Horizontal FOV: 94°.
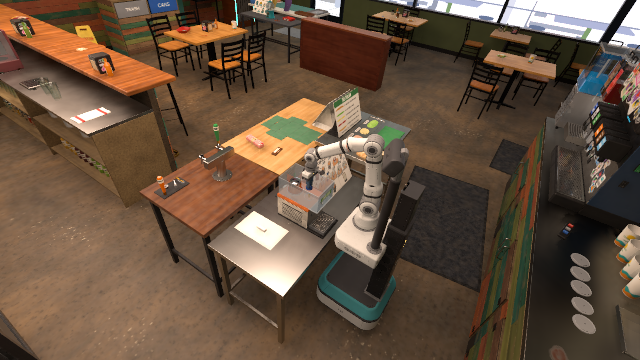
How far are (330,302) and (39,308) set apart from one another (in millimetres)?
2082

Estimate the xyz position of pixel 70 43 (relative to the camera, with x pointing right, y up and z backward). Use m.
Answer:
(-2.652, 1.451, -3.189)

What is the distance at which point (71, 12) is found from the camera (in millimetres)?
5240

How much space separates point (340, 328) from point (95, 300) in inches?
71.69

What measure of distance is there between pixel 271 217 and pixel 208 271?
0.899 meters

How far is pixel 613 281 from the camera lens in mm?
1607

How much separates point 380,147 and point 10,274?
2.954 metres

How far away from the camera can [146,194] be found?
6.485 feet

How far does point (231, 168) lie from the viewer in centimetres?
224.9

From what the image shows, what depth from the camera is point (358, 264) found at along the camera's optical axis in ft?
7.598

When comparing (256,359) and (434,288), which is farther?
(434,288)

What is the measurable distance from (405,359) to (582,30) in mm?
11776

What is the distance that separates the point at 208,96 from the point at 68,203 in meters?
2.571

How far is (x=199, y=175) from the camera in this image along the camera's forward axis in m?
2.161

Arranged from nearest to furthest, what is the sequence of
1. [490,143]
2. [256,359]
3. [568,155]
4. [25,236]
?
[256,359]
[568,155]
[25,236]
[490,143]

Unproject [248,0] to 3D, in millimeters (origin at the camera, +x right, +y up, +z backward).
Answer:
(-1851, 4648, -7767)

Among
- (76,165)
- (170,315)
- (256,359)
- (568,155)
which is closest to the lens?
(256,359)

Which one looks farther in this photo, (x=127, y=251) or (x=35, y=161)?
(x=35, y=161)

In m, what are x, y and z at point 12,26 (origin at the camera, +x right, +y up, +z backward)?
(-3.540, 1.767, -3.453)

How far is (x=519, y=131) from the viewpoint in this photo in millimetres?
4757

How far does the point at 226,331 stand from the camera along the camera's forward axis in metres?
2.124

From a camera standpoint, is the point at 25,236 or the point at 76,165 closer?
the point at 25,236

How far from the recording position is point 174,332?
209.2 cm
